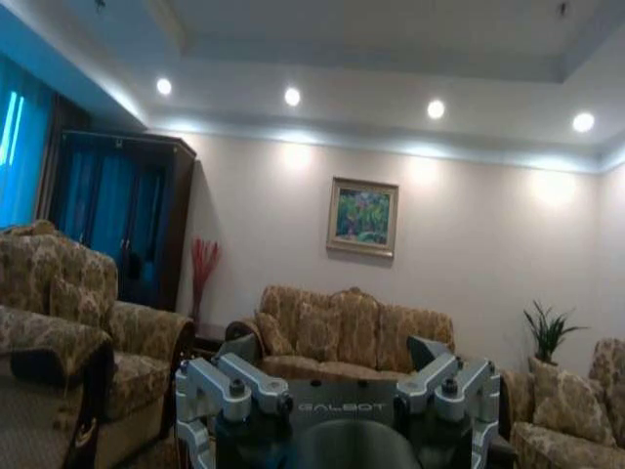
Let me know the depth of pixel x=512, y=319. That's 343.4 centimetres.
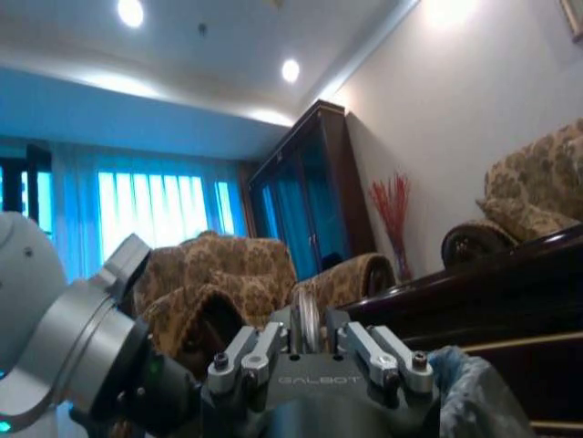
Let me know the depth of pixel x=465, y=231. That's 155.5 centimetres.
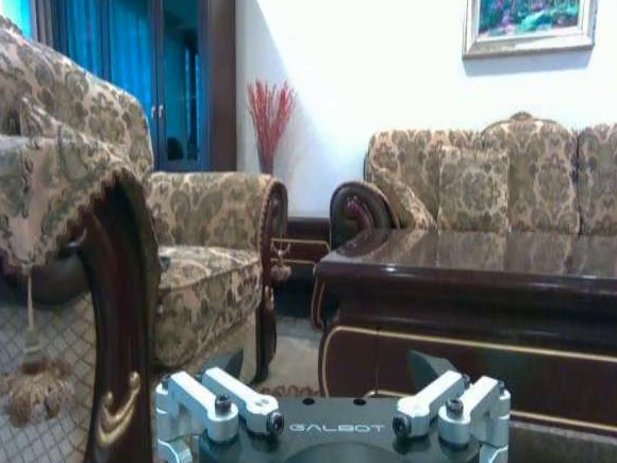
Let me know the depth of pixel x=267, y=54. That's 287.5 centimetres.
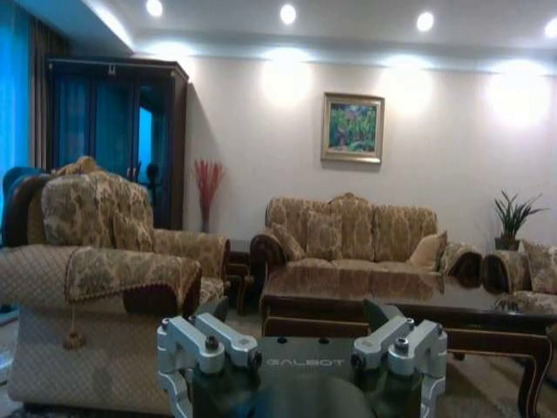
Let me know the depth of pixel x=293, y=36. That's 361.1 centimetres.
